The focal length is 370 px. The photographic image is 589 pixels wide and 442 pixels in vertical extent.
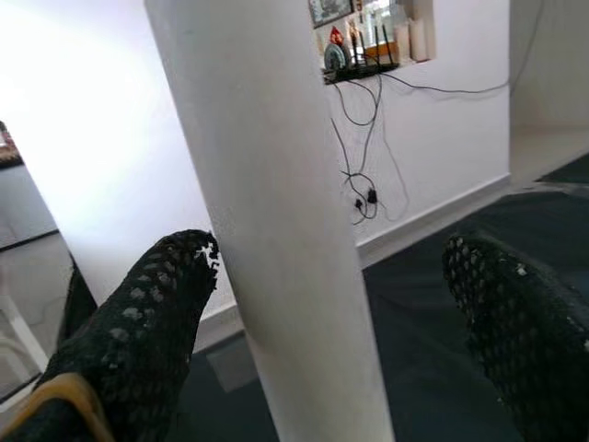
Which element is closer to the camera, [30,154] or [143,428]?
[143,428]

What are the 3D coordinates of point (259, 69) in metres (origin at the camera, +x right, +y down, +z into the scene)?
(-0.007, -0.029, 0.072)

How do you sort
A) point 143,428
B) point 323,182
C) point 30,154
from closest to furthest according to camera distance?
point 143,428 < point 323,182 < point 30,154

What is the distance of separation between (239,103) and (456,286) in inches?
2.70

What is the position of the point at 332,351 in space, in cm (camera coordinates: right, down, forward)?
(0.9, 3.3, 9.3)

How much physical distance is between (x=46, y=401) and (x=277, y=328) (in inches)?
1.94

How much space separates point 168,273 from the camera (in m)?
0.076

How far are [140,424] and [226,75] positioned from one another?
0.064m

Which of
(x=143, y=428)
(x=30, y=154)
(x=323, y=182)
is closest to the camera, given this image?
(x=143, y=428)

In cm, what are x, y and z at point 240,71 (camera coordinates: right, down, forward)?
(-1.1, -2.9, 7.2)

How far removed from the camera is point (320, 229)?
0.084 meters

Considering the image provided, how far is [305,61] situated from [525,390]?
0.251 feet

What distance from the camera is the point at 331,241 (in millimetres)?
87

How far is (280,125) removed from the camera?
0.077 meters

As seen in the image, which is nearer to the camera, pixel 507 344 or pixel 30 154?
pixel 507 344

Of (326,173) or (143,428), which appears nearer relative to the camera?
(143,428)

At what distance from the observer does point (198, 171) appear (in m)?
0.087

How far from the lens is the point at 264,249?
85 mm

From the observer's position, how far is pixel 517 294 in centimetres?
7.0

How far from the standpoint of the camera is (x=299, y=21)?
0.074 metres

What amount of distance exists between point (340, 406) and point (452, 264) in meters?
0.047

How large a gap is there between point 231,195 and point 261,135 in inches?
0.61

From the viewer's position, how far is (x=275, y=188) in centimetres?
7.9
